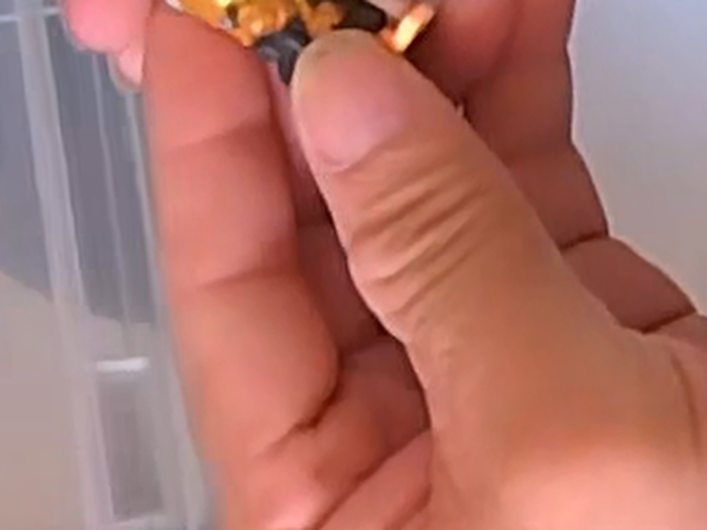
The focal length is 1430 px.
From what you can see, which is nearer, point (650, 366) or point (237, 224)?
point (650, 366)

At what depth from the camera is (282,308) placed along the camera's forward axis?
21.1 centimetres

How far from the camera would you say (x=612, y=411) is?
0.563ft

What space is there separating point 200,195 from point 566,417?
0.069m

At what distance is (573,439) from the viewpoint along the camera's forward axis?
17.0cm

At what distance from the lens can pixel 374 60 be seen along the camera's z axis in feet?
0.652

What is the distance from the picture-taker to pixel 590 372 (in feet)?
0.575

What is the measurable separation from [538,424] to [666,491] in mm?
17

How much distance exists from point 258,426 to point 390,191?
0.039 meters

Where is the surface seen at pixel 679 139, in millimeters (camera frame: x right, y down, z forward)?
(89, -34, 387)

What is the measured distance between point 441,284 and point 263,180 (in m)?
0.040

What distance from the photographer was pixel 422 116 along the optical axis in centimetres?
19.8

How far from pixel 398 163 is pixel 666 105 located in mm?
208

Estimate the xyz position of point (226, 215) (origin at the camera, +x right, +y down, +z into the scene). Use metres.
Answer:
(-0.019, -0.007, 0.211)

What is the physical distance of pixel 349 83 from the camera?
19.8cm

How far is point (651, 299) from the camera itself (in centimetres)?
24.0

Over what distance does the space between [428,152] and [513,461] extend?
46mm

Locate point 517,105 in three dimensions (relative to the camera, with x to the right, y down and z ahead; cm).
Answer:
(2.6, -2.6, 22.9)

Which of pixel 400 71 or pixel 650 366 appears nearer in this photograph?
pixel 650 366

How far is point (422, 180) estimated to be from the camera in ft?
0.636
